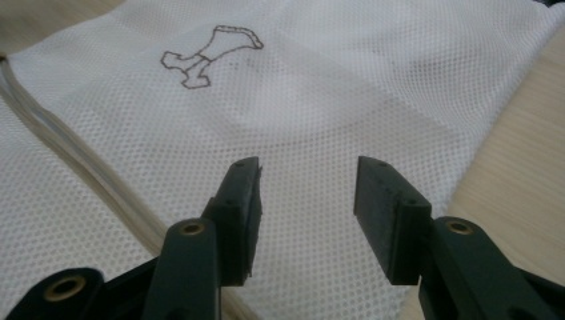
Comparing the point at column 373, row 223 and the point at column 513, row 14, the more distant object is the point at column 513, row 14.
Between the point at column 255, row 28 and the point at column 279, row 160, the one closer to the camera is the point at column 279, row 160.
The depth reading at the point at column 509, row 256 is 17cm.
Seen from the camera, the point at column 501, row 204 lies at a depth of 19cm.
